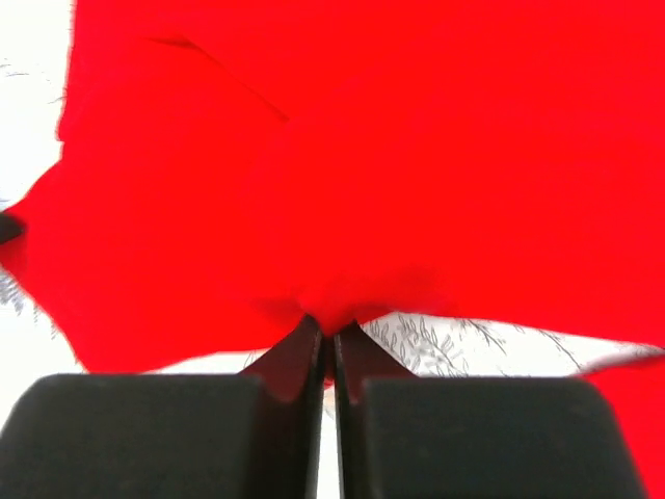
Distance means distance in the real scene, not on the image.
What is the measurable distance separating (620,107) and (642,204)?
0.034 meters

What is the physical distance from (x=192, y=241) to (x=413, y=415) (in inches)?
6.86

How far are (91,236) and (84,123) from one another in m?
0.055

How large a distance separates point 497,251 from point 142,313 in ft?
0.560

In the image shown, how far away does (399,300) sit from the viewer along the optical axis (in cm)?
16.5

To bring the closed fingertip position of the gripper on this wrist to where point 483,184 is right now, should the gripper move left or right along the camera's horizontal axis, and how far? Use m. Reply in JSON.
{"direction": "right", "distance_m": 0.056}

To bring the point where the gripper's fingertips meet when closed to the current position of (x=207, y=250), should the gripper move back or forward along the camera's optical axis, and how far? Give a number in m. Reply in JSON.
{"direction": "forward", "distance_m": 0.039}

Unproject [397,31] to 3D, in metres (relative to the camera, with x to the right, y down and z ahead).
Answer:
(0.023, -0.080, 0.145)

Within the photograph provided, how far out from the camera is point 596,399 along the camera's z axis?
0.033 m

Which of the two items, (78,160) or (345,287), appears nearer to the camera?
(345,287)

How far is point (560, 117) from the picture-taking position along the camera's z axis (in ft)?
0.453

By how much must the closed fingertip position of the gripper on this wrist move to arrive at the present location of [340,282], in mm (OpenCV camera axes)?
(4, -8, 13)

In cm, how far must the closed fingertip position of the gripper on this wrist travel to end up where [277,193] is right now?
5.2

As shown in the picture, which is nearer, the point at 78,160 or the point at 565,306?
the point at 565,306

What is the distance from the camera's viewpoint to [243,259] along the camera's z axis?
184mm

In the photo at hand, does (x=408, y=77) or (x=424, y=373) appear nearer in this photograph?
(x=408, y=77)

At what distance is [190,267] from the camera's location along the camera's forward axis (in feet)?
0.634

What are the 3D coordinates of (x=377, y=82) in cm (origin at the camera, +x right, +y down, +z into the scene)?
(1.6, -6.2, 14.7)

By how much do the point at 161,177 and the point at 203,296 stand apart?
2.30 inches

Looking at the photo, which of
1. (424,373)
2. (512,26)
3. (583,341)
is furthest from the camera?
(424,373)

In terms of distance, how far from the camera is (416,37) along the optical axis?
0.469 ft

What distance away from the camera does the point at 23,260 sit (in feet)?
0.737

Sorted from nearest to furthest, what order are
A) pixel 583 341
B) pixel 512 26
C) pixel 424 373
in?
pixel 512 26
pixel 583 341
pixel 424 373

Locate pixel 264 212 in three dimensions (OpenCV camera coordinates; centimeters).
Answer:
(-2.9, -1.7, 17.2)

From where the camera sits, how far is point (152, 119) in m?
0.181

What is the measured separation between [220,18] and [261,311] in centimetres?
12.2

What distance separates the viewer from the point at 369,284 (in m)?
0.162
